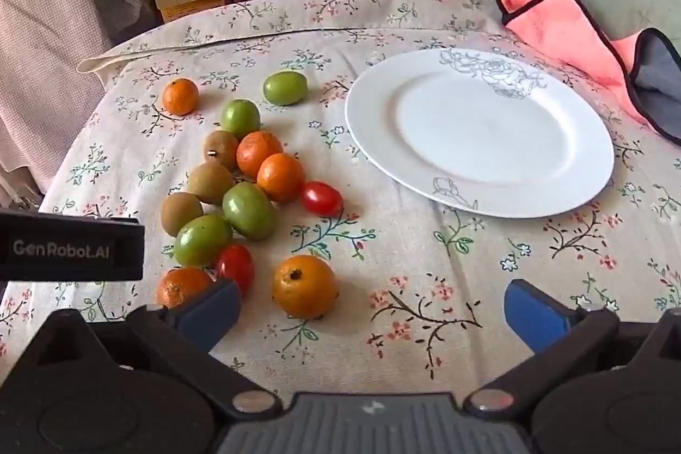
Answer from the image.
I'm curious how wide the orange located at x=303, y=281 is. Report lengths in m. Roughly is fine. Answer: Close to 0.03 metres.
Please tell me the depth of the white plate as seen from the camera. Report lengths in m. Roughly is fine. Answer: 0.30 metres.
